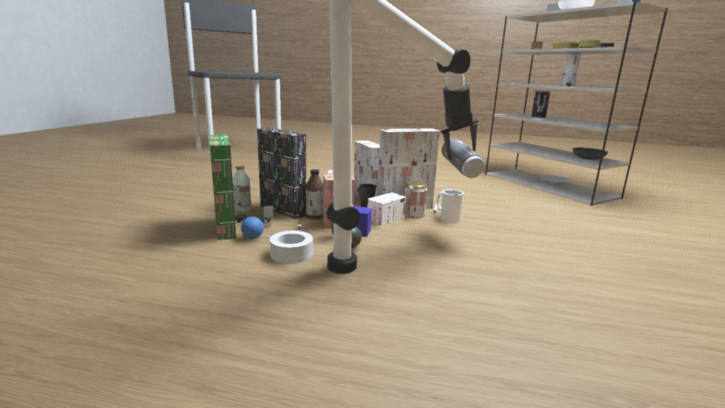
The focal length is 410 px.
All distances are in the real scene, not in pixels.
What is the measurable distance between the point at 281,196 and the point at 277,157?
0.136 metres

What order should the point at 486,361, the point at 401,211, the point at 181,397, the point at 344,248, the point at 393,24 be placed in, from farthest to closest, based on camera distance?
the point at 401,211
the point at 344,248
the point at 393,24
the point at 486,361
the point at 181,397

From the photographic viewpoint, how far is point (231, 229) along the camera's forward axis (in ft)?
4.043

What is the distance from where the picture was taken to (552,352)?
0.780 m

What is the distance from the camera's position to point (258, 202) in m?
1.581

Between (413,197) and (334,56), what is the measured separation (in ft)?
2.181

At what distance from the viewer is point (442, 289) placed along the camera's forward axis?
99.5 centimetres

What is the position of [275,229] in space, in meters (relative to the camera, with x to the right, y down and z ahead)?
(-0.279, 0.082, 1.326)

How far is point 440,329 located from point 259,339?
359mm

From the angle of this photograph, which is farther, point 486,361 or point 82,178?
point 82,178

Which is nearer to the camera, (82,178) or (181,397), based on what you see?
(181,397)

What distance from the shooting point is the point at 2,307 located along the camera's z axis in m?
0.861

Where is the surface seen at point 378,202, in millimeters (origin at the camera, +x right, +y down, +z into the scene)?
(53, -4, 1377)

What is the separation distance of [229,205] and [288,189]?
249mm

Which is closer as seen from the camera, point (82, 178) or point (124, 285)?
point (124, 285)

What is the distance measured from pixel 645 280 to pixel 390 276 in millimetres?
665

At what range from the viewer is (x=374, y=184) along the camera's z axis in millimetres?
1553

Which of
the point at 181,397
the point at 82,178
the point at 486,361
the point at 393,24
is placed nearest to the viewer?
the point at 181,397

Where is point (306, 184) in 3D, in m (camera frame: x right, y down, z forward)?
(-0.192, -0.068, 1.414)

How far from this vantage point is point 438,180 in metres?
2.013

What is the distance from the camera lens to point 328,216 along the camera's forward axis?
1.041m

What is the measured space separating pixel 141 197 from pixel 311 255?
0.868 metres

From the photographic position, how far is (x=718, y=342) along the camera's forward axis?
0.830m
